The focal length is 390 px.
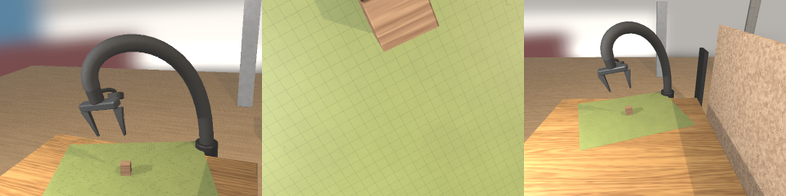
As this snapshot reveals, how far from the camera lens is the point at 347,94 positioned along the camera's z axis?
0.277m

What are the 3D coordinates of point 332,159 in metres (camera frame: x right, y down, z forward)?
(-0.045, 0.046, 0.296)

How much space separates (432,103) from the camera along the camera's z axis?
293 mm

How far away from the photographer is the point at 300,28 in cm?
25.2

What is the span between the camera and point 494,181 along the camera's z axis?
335mm

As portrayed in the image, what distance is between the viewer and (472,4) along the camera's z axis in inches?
10.56

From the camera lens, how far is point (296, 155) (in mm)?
288

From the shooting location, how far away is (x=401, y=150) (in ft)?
0.998

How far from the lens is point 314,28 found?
25.4cm

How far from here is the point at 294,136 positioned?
282 mm
